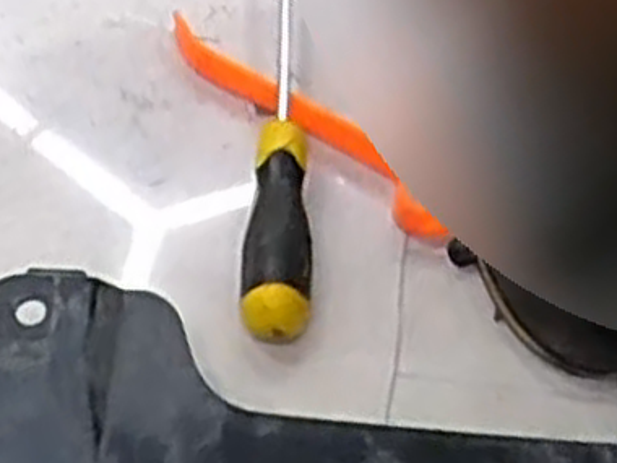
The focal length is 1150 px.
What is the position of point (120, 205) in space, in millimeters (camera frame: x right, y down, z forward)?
(-91, -13, 552)

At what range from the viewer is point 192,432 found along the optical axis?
453 mm

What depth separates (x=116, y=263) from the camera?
529 millimetres

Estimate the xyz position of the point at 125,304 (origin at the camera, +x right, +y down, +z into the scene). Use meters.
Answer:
(-0.074, 0.030, 0.468)

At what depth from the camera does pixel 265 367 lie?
0.506 m

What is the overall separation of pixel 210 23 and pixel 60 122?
108 mm

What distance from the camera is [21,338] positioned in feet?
1.457

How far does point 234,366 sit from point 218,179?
10.7 cm

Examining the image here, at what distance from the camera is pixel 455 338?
20.93 inches

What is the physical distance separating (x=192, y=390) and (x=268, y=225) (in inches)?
3.53

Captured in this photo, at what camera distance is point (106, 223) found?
542mm

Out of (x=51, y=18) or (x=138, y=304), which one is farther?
(x=51, y=18)

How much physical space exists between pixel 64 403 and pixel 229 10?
0.285 metres

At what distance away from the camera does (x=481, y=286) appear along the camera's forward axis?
54.9 cm

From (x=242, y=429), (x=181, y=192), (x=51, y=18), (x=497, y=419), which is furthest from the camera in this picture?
(x=51, y=18)

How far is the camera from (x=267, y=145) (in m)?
0.550

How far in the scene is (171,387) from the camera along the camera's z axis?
0.461m

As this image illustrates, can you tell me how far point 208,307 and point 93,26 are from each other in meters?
0.198

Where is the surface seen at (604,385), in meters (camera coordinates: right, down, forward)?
(0.133, 0.069, 0.524)

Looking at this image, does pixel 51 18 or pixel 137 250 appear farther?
pixel 51 18

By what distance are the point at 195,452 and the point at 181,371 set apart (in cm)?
3.5

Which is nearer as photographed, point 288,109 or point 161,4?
point 288,109

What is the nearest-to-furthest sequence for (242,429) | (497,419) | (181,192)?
1. (242,429)
2. (497,419)
3. (181,192)
